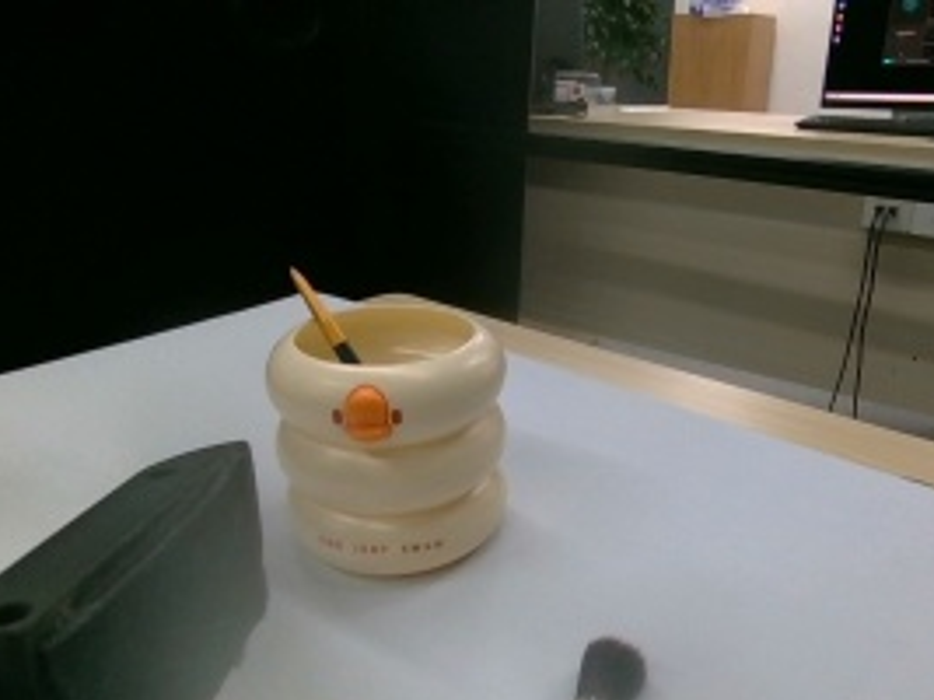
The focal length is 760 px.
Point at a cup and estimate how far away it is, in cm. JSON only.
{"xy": [393, 418], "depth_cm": 29.2}
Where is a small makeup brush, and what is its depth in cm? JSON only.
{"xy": [610, 680], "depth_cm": 26.6}
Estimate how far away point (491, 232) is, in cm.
146.4
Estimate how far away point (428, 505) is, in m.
0.319
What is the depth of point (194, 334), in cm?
61.3
